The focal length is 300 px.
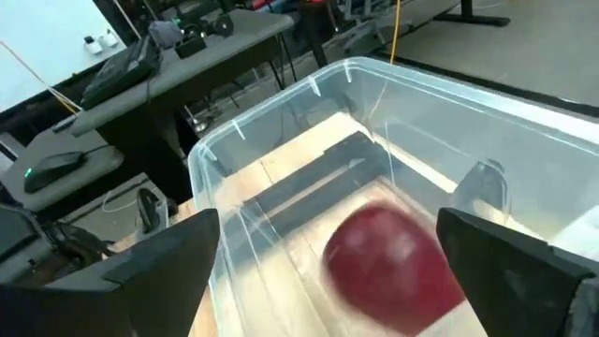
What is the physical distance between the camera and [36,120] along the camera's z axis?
229.1 centimetres

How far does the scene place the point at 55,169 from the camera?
0.590 m

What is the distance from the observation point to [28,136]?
7.635 ft

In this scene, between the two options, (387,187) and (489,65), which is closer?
(387,187)

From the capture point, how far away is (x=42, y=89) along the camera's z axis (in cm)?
223.2

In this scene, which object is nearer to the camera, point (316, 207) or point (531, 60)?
point (316, 207)

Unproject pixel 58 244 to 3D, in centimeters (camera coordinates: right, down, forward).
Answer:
(-22.8, 7.0, 27.6)

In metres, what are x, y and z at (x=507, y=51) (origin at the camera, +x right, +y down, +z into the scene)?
(1.385, -0.810, 2.064)

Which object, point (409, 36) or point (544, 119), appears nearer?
point (544, 119)

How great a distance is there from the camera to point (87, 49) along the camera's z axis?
7.388 feet

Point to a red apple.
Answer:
[393,257]

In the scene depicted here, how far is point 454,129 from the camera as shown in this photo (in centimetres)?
21.3

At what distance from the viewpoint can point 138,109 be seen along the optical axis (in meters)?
0.553

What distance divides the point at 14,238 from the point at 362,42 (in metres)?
3.128

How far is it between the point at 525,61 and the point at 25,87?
11.273ft

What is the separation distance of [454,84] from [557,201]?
0.091 m

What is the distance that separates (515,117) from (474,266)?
0.372 ft

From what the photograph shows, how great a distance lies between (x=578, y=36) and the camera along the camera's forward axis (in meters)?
1.899
